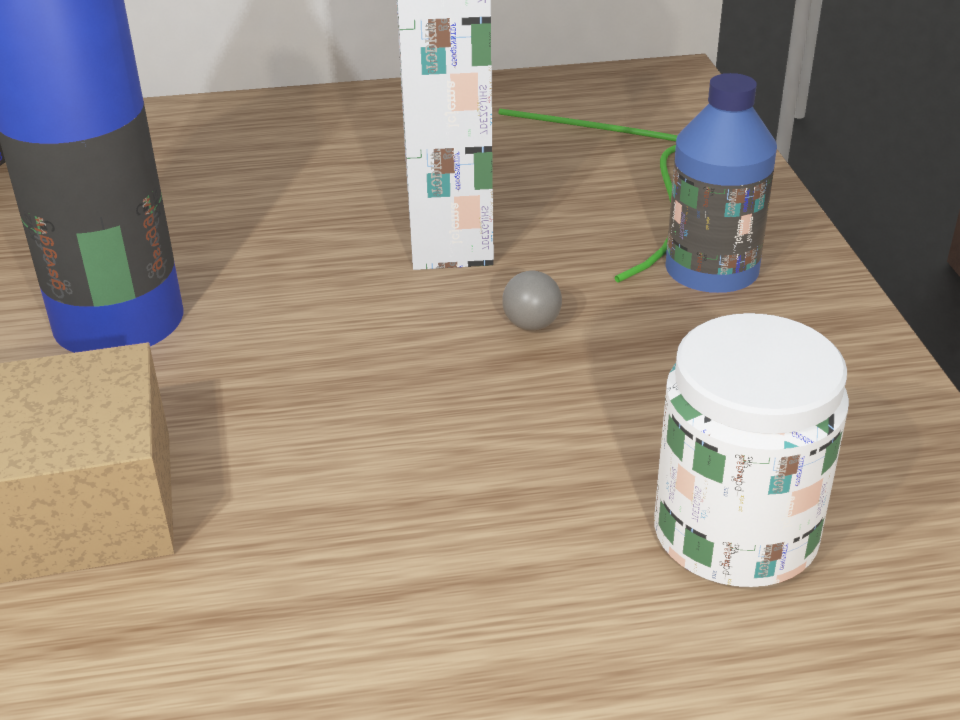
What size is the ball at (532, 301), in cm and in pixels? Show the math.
True span ≈ 3.9 cm
Endpoints: (532, 271), (532, 330)
Apparent span = 330 - 271 = 59 px
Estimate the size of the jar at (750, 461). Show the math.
True span ≈ 13.8 cm
Endpoints: (739, 585), (765, 315)
Apparent span = sqrt((765 - 739)^2 + (585 - 315)^2) = 271 px
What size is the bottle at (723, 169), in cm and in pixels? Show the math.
True span ≈ 14.9 cm
Endpoints: (710, 291), (734, 73)
Apparent span = sqrt((734 - 710)^2 + (291 - 73)^2) = 219 px
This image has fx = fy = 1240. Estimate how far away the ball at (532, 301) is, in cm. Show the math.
Distance = focal length * true span / apparent span = 1240 * 3.9 / 59 = 82.0 cm
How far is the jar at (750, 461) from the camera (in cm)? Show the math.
Distance = focal length * true span / apparent span = 1240 * 13.8 / 271 = 63.1 cm
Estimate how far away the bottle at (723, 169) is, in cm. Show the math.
Distance = focal length * true span / apparent span = 1240 * 14.9 / 219 = 84.4 cm
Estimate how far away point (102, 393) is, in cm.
67.2
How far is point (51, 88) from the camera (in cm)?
70.5
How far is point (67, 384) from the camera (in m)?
0.679
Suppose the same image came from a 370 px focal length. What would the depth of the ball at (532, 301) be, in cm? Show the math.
Distance = focal length * true span / apparent span = 370 * 3.9 / 59 = 24.5 cm
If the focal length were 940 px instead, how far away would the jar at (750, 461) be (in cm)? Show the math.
Distance = focal length * true span / apparent span = 940 * 13.8 / 271 = 47.9 cm
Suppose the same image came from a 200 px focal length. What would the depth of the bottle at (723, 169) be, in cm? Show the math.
Distance = focal length * true span / apparent span = 200 * 14.9 / 219 = 13.6 cm
